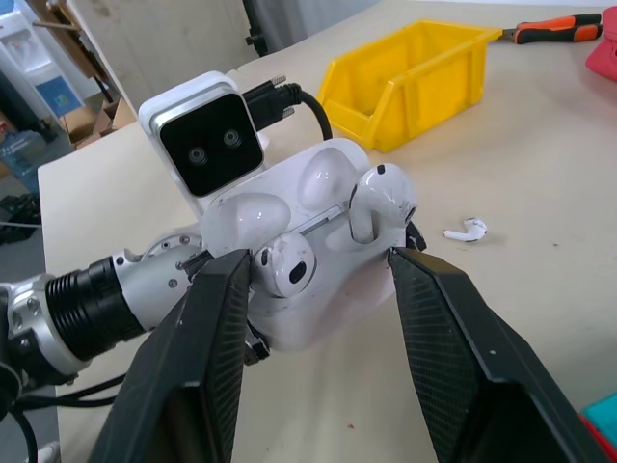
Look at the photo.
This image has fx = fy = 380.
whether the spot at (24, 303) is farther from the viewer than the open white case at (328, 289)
Yes.

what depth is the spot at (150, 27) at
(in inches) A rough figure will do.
37

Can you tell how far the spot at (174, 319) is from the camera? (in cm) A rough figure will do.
7

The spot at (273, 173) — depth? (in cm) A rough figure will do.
12

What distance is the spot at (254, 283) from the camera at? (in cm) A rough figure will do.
11

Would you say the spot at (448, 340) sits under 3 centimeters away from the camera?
No.

